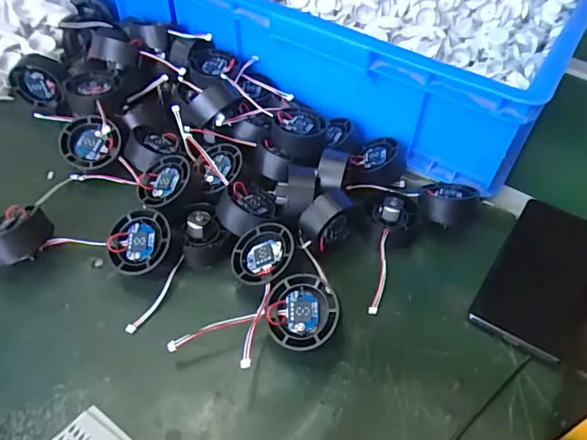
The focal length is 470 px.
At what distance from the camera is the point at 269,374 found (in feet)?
1.101

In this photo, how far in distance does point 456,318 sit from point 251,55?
35.5 centimetres

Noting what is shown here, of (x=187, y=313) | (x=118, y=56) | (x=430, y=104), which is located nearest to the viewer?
(x=187, y=313)

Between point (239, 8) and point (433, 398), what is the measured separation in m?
0.409

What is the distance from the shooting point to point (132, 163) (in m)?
0.447

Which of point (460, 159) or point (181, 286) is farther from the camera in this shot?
point (460, 159)

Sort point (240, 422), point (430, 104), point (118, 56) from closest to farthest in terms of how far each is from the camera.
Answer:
point (240, 422)
point (430, 104)
point (118, 56)

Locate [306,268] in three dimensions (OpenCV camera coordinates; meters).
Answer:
(0.011, 0.040, 0.386)

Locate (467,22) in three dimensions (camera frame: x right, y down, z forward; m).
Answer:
(0.235, -0.267, 0.622)

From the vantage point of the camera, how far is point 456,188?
0.432m

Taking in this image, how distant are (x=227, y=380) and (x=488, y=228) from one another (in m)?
0.267

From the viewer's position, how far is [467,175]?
0.449m

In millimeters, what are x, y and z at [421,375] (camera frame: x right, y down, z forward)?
(93, 113, 336)

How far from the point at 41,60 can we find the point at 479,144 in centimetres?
45.6

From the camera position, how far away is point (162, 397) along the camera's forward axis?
322 millimetres

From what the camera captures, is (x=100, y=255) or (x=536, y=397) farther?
(x=100, y=255)

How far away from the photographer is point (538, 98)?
0.373 metres

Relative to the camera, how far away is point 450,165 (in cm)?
45.4

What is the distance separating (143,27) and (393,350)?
43.0cm

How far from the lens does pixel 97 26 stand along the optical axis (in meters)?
0.593

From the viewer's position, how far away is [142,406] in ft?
1.043

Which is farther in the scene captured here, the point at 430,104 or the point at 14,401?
the point at 430,104

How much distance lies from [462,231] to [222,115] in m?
0.254
